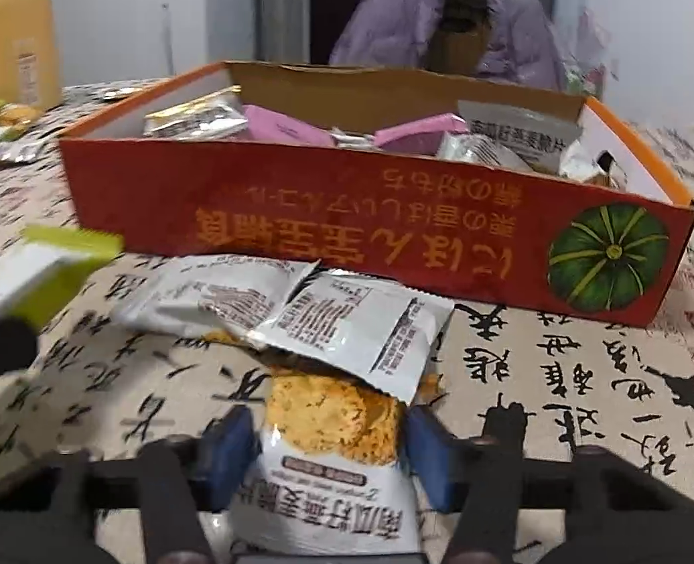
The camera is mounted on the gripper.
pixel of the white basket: Not in view
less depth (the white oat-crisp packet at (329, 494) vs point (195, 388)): The white oat-crisp packet at (329, 494)
